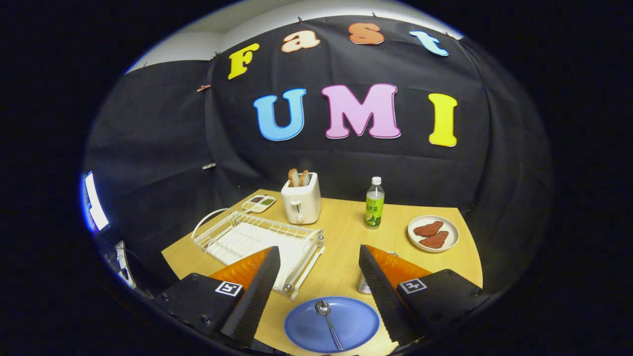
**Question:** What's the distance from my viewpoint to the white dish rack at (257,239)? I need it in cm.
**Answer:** 51.5 centimeters from the camera.

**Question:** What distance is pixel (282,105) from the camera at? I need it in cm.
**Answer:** Close to 72.9 centimeters.

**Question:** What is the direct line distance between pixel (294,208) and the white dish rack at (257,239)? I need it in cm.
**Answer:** approx 19.2 centimeters

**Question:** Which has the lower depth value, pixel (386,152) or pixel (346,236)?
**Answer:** The closer one is pixel (346,236).

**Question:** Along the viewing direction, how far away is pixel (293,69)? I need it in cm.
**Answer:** Pixel (293,69) sits about 62.7 centimeters away.

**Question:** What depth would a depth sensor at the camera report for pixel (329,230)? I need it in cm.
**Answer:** Estimated at 56.4 centimeters.

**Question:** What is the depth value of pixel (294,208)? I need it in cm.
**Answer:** It's about 56.9 centimeters away.

